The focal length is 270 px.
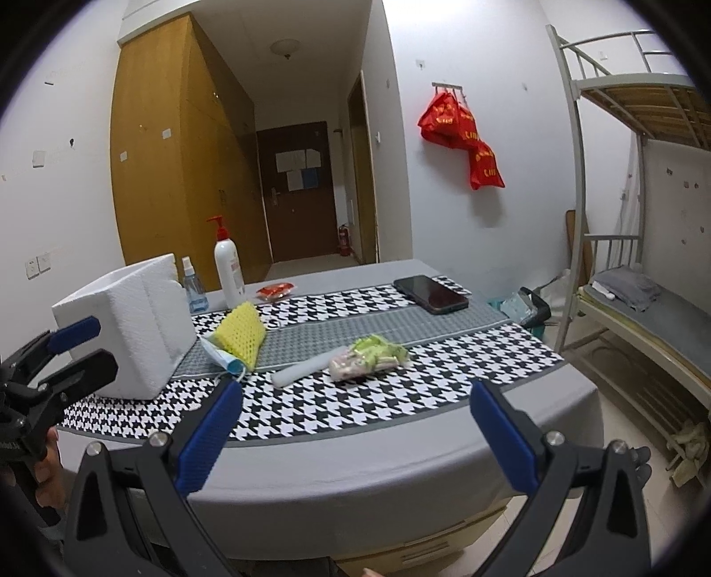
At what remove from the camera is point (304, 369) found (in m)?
0.325

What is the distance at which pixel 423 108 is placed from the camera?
3.957 ft

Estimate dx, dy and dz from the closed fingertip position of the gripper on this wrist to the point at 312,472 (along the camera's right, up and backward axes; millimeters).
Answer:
(-38, -108, -68)

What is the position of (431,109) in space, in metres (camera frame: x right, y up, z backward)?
(0.405, 1.037, -1.158)

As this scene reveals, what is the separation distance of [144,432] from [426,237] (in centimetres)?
152.8

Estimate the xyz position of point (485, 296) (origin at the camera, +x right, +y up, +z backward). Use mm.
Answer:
(885, 38, -1712)

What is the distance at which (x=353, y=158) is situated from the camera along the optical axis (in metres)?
2.719

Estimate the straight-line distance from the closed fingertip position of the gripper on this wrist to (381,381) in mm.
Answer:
185

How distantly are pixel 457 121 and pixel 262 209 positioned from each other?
10.441 feet

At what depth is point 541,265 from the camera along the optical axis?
1703mm

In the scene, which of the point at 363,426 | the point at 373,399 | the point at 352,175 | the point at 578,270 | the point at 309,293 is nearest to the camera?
the point at 363,426

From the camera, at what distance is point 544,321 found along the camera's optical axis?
54.65 inches

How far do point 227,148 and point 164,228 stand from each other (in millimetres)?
1217

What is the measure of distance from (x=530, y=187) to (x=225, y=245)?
1878 millimetres

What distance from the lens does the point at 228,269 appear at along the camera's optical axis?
50.9 centimetres

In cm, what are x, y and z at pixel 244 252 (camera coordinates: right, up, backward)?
(-111.1, 49.4, -253.0)

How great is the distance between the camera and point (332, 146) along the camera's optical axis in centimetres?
351.9

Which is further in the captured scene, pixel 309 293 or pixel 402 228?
pixel 402 228

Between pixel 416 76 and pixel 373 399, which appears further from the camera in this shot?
pixel 416 76

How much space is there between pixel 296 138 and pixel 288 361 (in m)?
3.991

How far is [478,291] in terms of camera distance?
1685mm

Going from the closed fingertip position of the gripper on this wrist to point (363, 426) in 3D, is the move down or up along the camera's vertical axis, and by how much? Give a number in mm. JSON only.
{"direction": "down", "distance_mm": 83}

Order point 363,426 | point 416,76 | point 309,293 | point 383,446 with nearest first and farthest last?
point 383,446
point 363,426
point 309,293
point 416,76

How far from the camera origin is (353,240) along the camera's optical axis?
367.3 cm

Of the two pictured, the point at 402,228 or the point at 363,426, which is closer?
the point at 363,426

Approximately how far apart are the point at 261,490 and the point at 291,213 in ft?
13.187

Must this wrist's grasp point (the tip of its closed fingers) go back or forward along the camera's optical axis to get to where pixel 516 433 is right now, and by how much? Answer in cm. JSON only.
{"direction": "back", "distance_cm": 6.0}
